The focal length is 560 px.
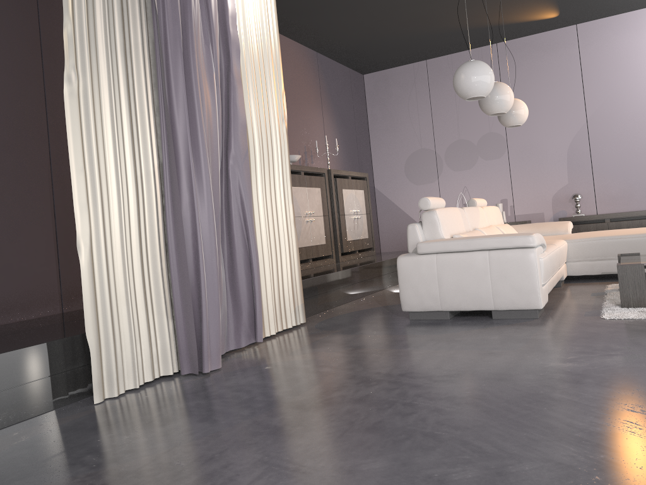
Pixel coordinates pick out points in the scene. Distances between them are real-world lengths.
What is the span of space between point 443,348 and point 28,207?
8.77 ft

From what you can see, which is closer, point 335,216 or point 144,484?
point 144,484

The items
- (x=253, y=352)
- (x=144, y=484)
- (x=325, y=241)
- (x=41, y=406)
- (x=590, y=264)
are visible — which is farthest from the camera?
(x=325, y=241)

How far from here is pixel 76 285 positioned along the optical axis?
3.79 meters

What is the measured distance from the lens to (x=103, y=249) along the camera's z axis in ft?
8.48

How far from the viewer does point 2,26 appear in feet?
11.5

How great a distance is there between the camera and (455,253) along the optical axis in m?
3.72

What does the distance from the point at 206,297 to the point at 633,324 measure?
2318 mm

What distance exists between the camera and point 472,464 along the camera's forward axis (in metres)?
1.52

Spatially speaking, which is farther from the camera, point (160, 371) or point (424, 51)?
point (424, 51)

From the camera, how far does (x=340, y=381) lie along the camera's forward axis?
248 cm

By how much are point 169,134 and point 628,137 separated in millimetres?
6149

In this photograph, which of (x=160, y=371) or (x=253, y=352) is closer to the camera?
(x=160, y=371)

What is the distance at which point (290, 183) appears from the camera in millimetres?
4139

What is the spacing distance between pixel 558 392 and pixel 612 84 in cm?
610

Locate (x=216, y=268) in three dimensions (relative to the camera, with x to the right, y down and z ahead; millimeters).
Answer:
(-566, 286, 2974)

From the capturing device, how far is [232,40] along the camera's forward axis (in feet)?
11.2

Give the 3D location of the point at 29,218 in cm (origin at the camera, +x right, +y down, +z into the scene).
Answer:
(-186, 2, 353)

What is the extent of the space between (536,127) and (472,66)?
12.2ft

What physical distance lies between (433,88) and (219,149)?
5479mm

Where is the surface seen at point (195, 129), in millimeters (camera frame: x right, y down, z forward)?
(-685, -456, 2996)

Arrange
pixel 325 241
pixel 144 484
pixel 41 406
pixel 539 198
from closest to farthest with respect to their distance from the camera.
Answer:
pixel 144 484, pixel 41 406, pixel 325 241, pixel 539 198

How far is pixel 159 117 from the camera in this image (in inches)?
119
